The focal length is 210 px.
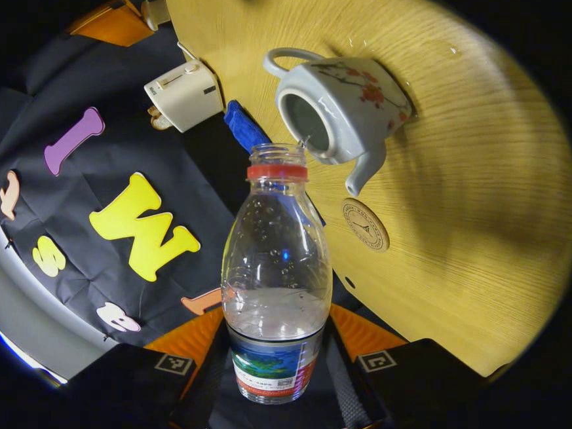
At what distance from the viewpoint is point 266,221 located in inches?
3.66

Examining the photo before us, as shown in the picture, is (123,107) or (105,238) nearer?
(123,107)

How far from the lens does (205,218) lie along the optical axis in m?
0.61

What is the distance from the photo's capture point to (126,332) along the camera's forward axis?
26.37 inches

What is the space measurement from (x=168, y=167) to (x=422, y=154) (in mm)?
635

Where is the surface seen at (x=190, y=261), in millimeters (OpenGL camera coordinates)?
(-328, -181, -642)

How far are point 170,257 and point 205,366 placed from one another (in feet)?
2.21

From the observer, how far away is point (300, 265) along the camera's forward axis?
0.295 ft

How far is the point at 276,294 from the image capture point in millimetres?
87

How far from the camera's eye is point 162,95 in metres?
0.36

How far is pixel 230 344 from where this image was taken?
9.9 cm

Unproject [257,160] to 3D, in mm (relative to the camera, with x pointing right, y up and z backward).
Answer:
(-14, 30, -98)

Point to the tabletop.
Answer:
(449, 243)

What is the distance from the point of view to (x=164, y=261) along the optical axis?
620mm

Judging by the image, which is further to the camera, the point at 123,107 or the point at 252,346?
the point at 123,107

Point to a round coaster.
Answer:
(365, 224)

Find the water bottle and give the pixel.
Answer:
[277, 269]

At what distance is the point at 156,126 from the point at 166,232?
395 millimetres

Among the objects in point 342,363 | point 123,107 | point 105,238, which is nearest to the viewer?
point 342,363

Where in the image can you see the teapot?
(341,109)

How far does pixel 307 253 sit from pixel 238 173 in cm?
55.0
